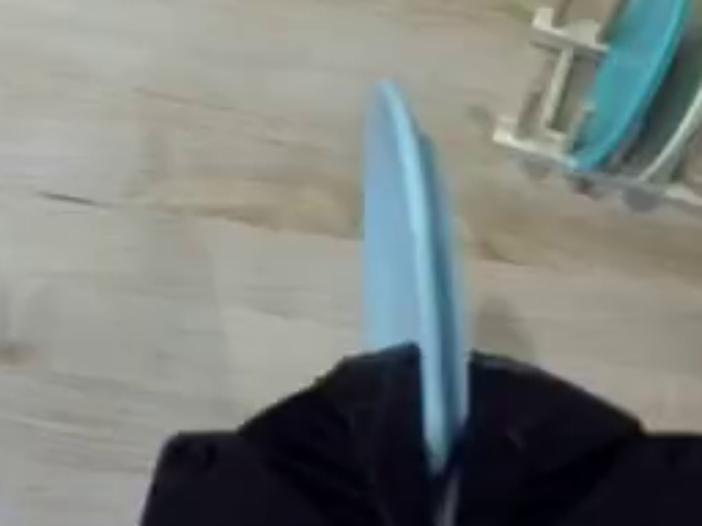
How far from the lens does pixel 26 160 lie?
1.792 feet

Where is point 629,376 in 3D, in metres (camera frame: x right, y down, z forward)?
(0.143, 0.059, 0.504)

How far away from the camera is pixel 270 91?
0.551 metres

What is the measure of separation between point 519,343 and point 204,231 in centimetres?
17.4

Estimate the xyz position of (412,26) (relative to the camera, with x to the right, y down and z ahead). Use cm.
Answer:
(3.5, -13.1, 55.9)

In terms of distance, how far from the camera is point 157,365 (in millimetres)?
515

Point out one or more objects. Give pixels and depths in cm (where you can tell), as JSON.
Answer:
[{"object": "teal plate", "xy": [645, 56], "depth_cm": 44.2}, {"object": "light blue plate", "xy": [409, 275]}]

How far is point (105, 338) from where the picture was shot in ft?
1.706

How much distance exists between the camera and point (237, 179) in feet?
1.769

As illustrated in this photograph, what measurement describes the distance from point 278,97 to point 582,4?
0.178 metres

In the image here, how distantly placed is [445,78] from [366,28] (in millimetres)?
52

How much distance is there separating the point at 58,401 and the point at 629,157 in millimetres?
311

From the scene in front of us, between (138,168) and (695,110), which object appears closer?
(695,110)

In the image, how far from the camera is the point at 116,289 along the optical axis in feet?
1.726

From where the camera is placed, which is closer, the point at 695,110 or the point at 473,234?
the point at 695,110

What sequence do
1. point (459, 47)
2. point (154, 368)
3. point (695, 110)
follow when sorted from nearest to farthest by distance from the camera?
point (695, 110) → point (154, 368) → point (459, 47)

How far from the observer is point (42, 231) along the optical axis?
0.536 meters

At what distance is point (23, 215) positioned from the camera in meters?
0.539
